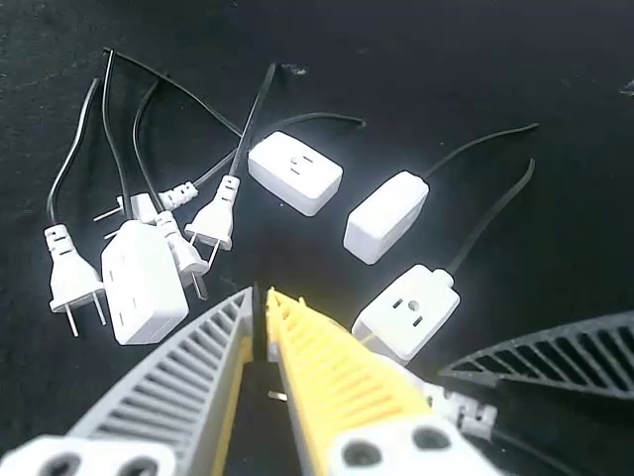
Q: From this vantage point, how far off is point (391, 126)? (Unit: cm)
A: The camera is 29.7 cm from point (391, 126).
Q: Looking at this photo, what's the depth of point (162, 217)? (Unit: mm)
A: Maybe 222 mm.
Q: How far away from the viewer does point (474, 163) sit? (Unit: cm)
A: Roughly 28.8 cm from the viewpoint.
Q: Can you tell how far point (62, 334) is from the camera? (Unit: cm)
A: That's 19.9 cm.
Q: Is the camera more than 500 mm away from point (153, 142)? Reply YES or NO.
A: NO
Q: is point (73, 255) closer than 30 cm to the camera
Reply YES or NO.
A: YES
